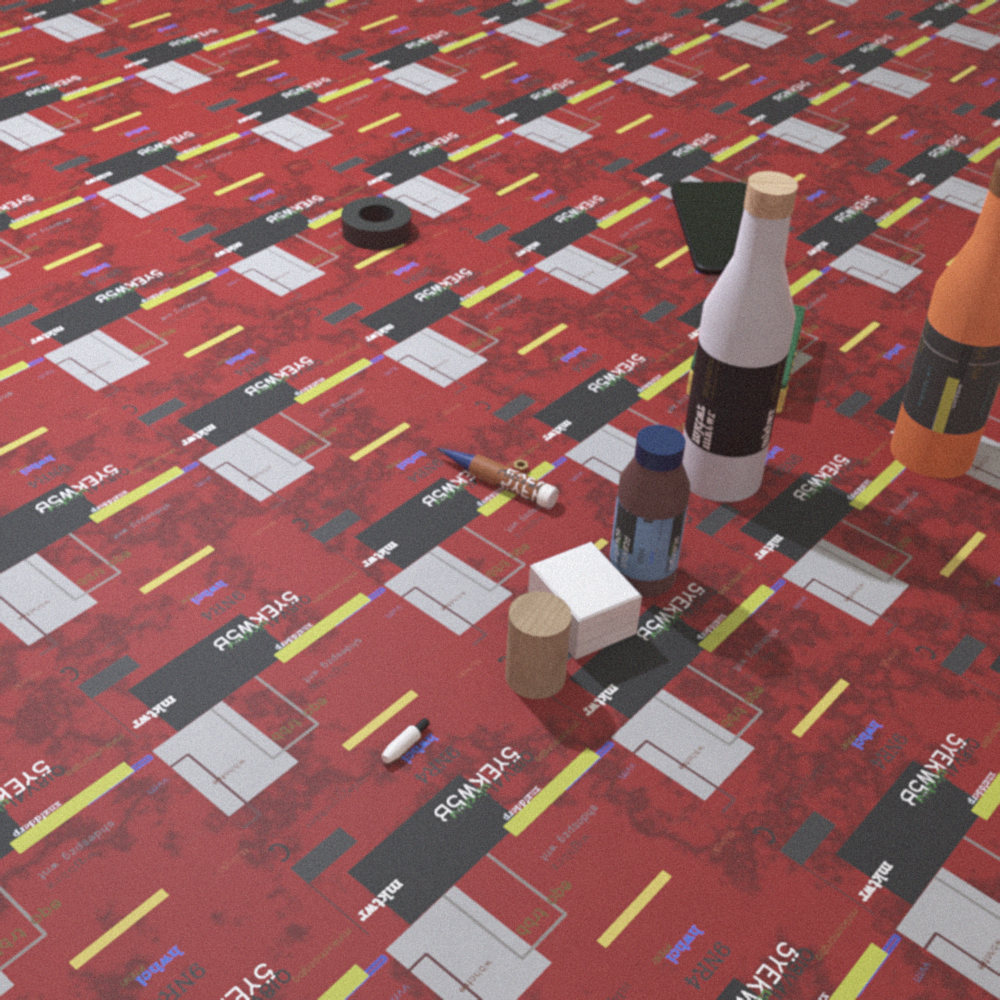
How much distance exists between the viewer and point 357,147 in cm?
135.4

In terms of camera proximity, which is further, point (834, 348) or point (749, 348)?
point (834, 348)

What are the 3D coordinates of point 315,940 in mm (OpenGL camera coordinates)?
(-93, -222, -691)

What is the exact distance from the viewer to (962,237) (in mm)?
1262

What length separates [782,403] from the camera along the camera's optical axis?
1037 mm

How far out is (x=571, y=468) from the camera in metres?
0.985

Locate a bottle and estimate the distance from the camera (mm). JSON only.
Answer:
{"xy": [651, 511], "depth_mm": 839}

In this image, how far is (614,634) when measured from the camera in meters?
0.848

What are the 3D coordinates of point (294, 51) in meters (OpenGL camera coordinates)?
(-0.229, 0.500, -1.526)

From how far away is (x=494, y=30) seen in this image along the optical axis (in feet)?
5.223

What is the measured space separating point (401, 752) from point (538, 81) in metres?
0.935

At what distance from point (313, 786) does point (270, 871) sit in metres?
0.058

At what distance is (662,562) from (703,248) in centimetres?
44.0

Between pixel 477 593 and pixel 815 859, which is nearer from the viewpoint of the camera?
pixel 815 859

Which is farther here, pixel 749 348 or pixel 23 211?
pixel 23 211

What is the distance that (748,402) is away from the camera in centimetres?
90.7

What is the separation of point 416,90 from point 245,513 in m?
0.694

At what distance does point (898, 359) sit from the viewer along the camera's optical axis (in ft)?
3.629
